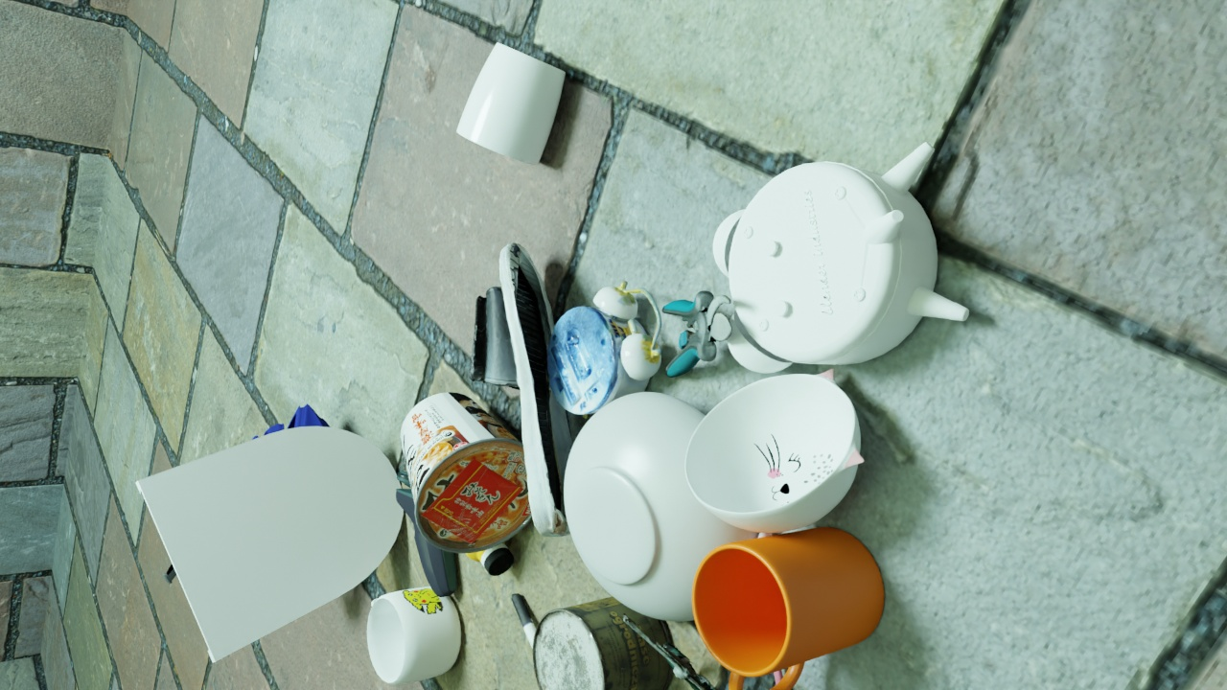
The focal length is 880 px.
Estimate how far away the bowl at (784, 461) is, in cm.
56.8
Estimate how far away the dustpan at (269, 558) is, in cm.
96.2
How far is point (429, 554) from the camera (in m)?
0.92
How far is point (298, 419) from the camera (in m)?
0.99
